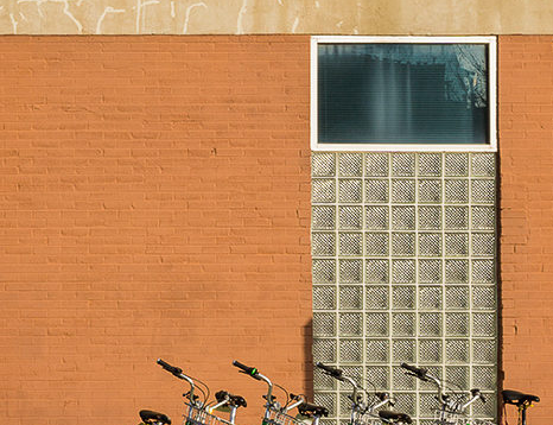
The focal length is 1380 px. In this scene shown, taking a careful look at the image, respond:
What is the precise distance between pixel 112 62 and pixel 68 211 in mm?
1386

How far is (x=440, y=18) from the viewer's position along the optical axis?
1229cm

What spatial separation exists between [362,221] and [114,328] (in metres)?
2.39

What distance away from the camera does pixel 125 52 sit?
40.8 feet

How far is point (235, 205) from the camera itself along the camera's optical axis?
12.3 meters

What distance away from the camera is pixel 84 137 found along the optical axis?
40.8ft

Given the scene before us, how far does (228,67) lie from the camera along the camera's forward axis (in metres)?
12.4

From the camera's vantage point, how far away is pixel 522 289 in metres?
12.1

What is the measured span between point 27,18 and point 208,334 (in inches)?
128

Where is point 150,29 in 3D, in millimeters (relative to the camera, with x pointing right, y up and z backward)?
(-1122, 1635, -12415)

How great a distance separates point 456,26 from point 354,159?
1505 mm

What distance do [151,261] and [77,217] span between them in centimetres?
76

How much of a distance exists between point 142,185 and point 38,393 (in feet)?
6.69

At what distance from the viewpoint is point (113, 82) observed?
1242 cm

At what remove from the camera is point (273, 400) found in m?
9.05

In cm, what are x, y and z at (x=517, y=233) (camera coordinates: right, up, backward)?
(215, -19, -1216)

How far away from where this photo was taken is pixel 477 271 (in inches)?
482

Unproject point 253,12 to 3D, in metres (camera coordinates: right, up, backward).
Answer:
(-0.20, 1.79, -12.37)
